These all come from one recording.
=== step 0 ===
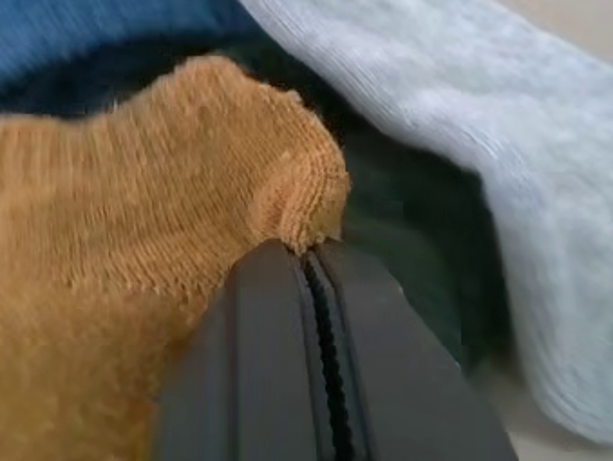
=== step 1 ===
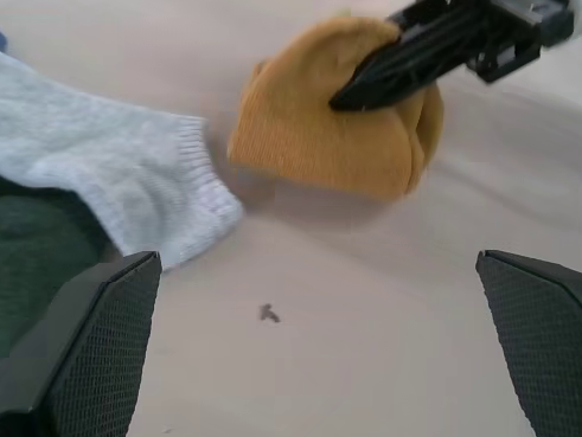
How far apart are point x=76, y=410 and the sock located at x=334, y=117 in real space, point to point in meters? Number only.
0.164

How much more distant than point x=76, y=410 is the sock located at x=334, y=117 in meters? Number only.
0.141

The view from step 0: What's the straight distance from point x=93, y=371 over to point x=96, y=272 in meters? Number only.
0.017

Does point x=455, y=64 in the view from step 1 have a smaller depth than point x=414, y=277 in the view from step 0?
no

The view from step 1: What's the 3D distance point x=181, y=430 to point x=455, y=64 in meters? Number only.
0.176

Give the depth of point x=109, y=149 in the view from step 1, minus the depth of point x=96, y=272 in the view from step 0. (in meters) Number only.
0.090

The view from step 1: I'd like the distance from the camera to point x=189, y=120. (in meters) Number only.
0.222

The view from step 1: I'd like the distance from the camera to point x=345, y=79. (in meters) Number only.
0.198

